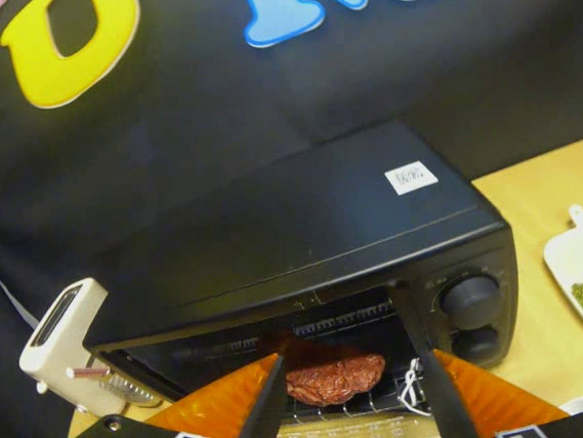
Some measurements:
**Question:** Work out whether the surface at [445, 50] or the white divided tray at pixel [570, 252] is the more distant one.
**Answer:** The surface at [445, 50].

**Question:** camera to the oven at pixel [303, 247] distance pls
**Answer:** 20.9 cm.

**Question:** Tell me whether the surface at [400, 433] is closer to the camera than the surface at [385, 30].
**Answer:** Yes.

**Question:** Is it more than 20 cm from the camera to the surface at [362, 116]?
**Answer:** Yes.

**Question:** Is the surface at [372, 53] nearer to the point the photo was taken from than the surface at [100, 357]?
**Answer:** No.

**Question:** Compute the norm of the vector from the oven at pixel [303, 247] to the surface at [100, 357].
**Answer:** 23.2 cm.

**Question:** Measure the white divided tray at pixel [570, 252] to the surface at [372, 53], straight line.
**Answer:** 41.0 cm.

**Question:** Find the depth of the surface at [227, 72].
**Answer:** 45.6 cm.

